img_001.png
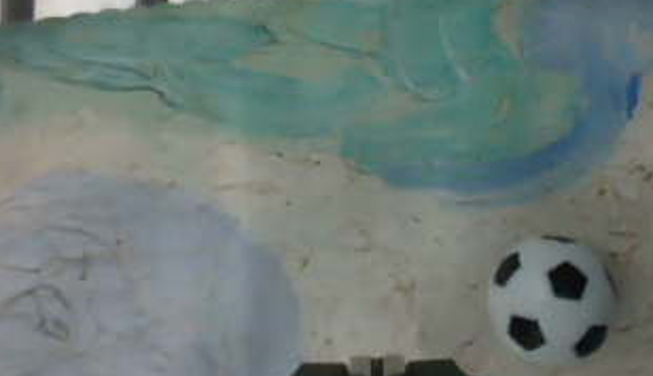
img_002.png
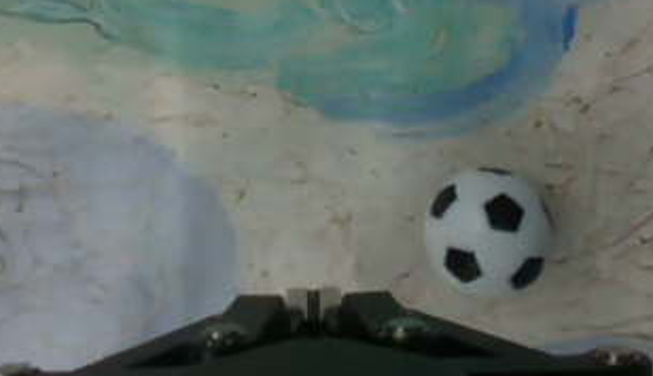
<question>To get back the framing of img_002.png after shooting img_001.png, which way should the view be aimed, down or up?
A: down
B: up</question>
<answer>A</answer>
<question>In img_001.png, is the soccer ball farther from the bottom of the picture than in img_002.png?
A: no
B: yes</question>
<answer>A</answer>
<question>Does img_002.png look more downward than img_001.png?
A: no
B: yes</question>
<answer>B</answer>
